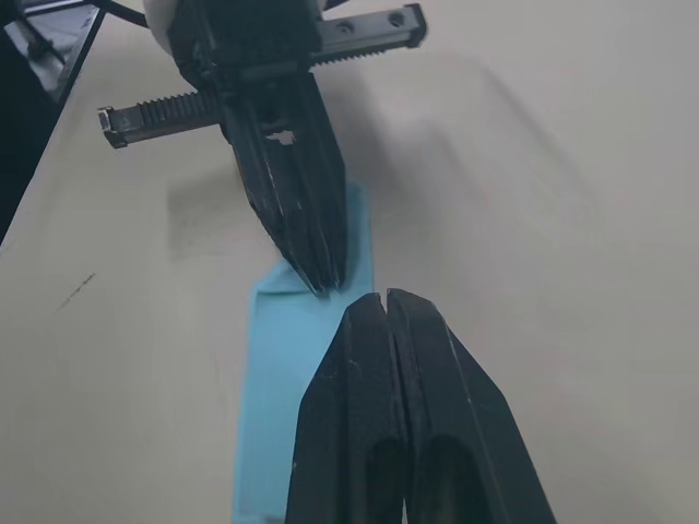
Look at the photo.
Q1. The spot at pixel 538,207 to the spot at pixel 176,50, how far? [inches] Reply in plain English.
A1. 5.5 in or so.

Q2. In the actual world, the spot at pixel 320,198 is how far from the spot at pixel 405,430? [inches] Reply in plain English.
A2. Straight line: 3.5 in.

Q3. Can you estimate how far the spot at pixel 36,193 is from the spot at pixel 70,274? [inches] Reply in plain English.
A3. ~2.2 in

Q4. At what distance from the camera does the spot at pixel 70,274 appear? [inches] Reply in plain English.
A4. 6.5 in or so.

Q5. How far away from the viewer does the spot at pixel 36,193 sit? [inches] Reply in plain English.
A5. Close to 7.6 in.

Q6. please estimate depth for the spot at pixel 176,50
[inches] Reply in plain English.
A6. About 5.6 in.

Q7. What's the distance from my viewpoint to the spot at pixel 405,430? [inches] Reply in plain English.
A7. It's roughly 2.4 in from the lens.

